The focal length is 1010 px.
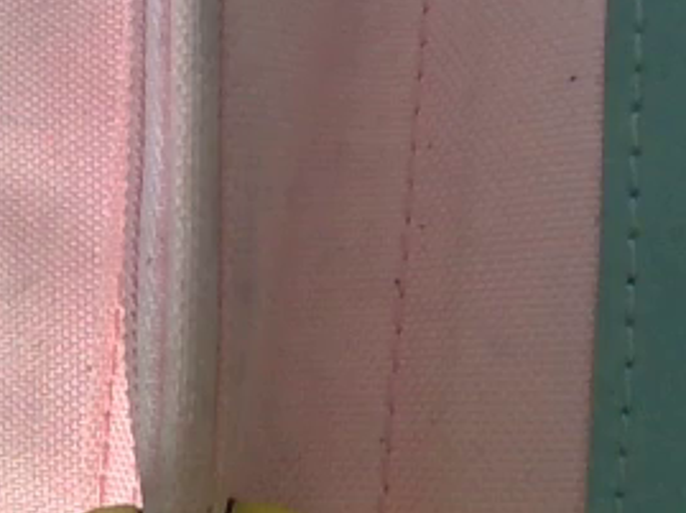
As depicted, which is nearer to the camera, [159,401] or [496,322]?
[159,401]

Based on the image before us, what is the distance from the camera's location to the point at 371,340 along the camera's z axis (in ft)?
0.348

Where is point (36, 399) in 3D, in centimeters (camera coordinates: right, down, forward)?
(-3.4, 1.6, 10.8)

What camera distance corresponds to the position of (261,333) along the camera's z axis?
9.8cm

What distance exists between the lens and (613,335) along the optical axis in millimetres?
101

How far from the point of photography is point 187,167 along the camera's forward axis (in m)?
0.086

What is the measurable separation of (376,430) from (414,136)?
0.031 metres

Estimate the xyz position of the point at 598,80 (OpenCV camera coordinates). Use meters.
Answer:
(0.025, -0.018, 0.105)

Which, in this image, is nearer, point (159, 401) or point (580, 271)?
point (159, 401)

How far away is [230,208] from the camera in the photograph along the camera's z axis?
9.4cm

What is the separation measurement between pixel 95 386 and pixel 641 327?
55mm

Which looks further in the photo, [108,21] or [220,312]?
[108,21]

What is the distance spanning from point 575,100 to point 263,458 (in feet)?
0.156

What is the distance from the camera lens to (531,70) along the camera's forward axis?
0.356 ft

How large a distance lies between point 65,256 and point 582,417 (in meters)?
0.056

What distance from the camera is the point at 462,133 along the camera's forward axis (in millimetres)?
110

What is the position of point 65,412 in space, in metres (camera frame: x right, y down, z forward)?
(-0.030, 0.017, 0.107)

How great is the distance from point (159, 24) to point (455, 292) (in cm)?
4.1

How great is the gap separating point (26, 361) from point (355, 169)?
42 mm

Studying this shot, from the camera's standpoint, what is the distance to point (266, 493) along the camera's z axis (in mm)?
98

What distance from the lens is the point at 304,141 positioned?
0.104 meters
